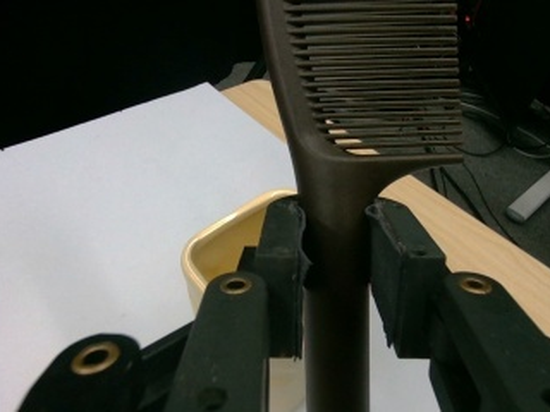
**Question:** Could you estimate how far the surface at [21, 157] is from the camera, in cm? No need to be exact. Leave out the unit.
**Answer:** 40

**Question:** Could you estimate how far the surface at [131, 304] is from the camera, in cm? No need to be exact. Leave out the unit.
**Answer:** 29

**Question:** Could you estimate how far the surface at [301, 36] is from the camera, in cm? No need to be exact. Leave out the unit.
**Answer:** 9

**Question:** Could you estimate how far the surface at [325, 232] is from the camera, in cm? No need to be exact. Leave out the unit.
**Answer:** 9

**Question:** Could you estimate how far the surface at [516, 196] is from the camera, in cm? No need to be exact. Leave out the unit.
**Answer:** 129

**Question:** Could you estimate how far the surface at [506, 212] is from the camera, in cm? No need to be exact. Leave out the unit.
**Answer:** 122

